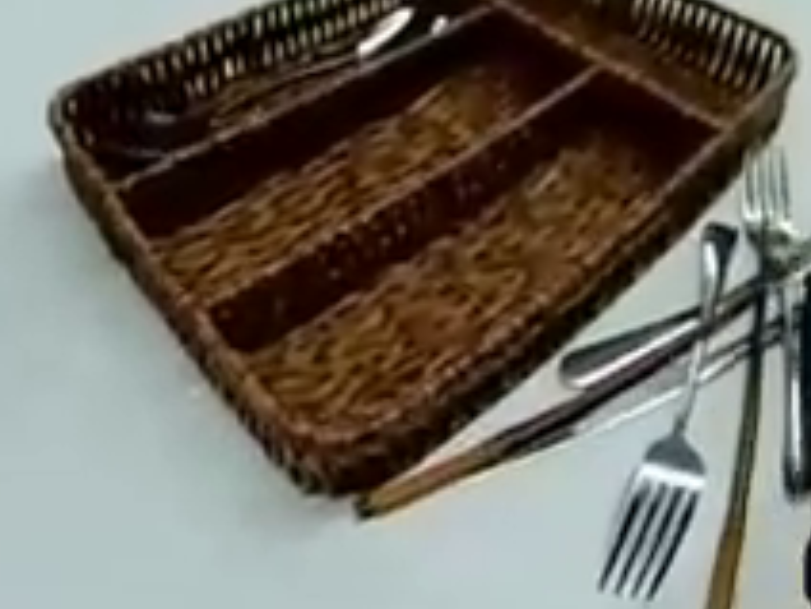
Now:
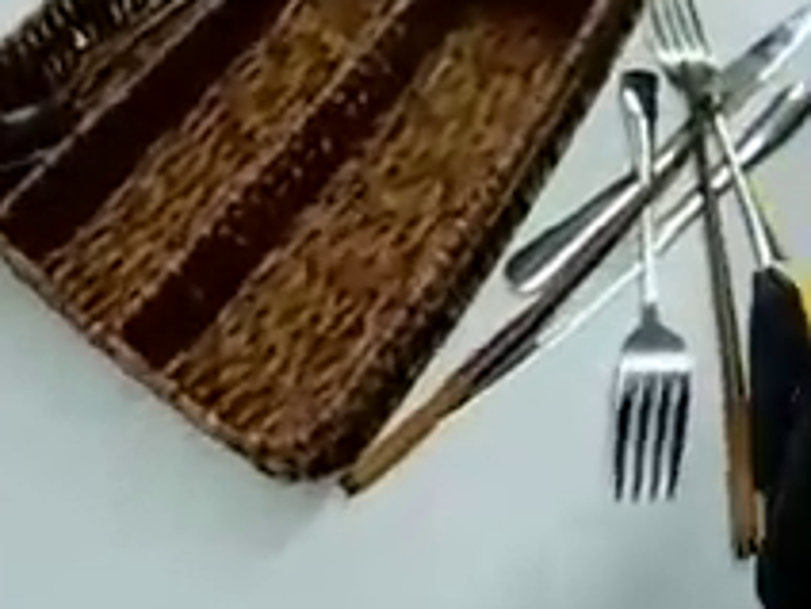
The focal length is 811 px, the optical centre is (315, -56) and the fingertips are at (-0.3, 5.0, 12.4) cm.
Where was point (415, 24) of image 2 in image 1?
[538, 132]
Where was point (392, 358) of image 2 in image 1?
[439, 403]
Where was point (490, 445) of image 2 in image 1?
[506, 511]
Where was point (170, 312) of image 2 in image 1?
[249, 316]
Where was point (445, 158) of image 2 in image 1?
[533, 254]
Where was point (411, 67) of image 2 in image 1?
[523, 170]
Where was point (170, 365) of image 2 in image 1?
[241, 355]
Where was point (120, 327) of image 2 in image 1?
[206, 310]
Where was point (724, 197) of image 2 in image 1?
[771, 350]
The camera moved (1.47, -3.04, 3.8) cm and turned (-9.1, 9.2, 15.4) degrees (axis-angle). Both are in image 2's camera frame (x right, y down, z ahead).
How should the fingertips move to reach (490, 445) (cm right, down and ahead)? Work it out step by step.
Match in image 1: (506, 511)
Lens distortion: too large to triangulate
Depth ≈ 24.5 cm
Right of the camera ≈ 6.3 cm
Down from the camera ≈ 17.9 cm
Offset = (right, down, depth) - fingertips = (6.3, 17.9, 24.5) - (-0.3, 5.0, 12.4) = (6.6, 12.9, 12.1) cm
Would closing now pinch that exact spot? no
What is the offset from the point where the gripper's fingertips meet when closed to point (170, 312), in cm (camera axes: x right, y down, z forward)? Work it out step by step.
Match in image 1: (249, 316)
Lens distortion: large, but it mostly cancels out here
With the camera's turn undone = (249, 316) rotated by (9.1, -9.2, -15.4) degrees = (206, 196)
Parallax in y = 196 - 312 = -116 px
Pixels from centre = 196 - (-56) = 252 px
Depth = (focal length × move down - pixels from centre × move ahead) / parallax = (811 × (-3.04) - 252 × 3.8) / (-116) = (-2465.44 - 957.6) / (-116) = -3423.04 / (-116) = 29.5 cm
Right of the camera ≈ -5.8 cm
Down from the camera ≈ 14.6 cm
Offset = (right, down, depth) - fingertips = (-5.8, 14.6, 29.5) - (-0.3, 5.0, 12.4) = (-5.5, 9.6, 17.1) cm
Would closing now pinch that exact spot? no
